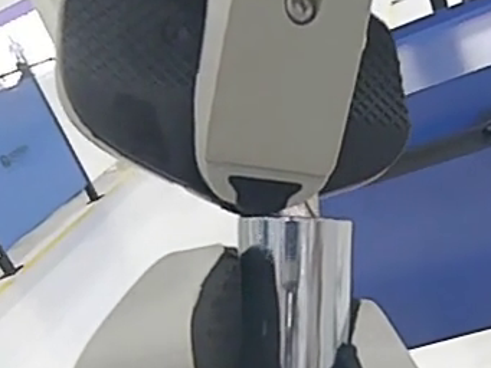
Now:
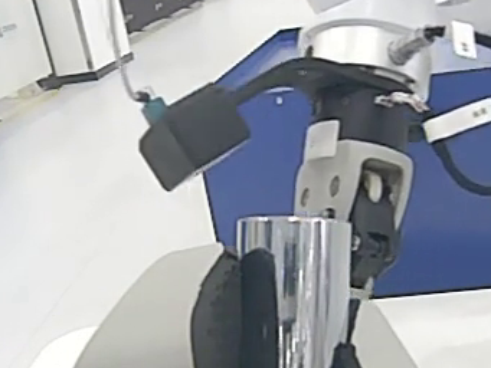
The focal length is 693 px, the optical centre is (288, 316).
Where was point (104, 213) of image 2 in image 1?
hidden
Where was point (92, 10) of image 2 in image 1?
hidden
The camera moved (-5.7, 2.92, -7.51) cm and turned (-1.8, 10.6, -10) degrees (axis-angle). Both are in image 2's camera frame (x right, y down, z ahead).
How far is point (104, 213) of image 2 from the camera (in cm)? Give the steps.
Same point in image 1: hidden, so can't triangulate
Depth ≈ 301.4 cm
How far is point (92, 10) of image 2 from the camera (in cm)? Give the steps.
Same point in image 1: hidden, so can't triangulate
Depth ≈ 626.0 cm
